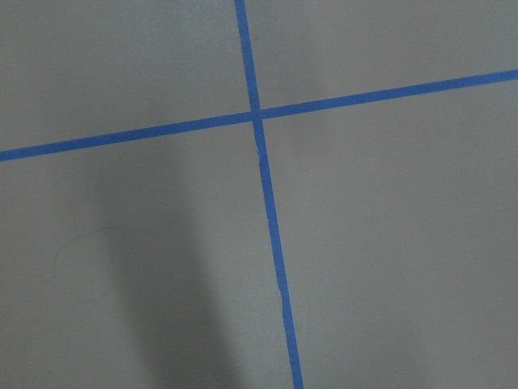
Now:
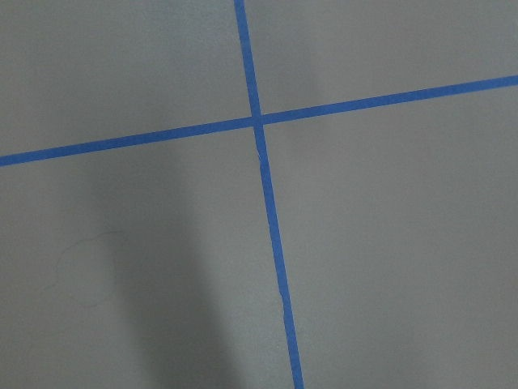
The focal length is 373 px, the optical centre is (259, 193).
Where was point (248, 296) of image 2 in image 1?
[246, 291]
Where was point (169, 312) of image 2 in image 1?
[168, 306]
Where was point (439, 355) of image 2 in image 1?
[439, 351]
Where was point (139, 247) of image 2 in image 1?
[138, 242]
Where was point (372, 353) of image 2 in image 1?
[371, 349]
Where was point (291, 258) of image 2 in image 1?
[290, 253]
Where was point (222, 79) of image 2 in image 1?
[221, 74]
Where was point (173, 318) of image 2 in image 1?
[172, 313]
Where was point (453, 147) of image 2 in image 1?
[454, 142]
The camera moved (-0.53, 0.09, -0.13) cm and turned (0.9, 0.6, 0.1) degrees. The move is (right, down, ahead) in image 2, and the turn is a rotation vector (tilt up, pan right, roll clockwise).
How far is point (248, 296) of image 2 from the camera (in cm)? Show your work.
Same point in image 1: (246, 291)
Lens distortion: small
Without the rotation = (246, 291) rotated by (-0.9, -0.6, -0.1) degrees = (242, 297)
Parallax in x = 242 - 248 = -6 px, too small to triangulate
Depth by eye ≈ 39.0 cm
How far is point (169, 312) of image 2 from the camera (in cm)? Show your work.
Same point in image 1: (168, 306)
Lens distortion: small
Without the rotation = (168, 306) rotated by (-0.9, -0.6, -0.1) degrees = (164, 313)
Parallax in x = 164 - 169 = -5 px, too small to triangulate
Depth by eye ≈ 38.9 cm
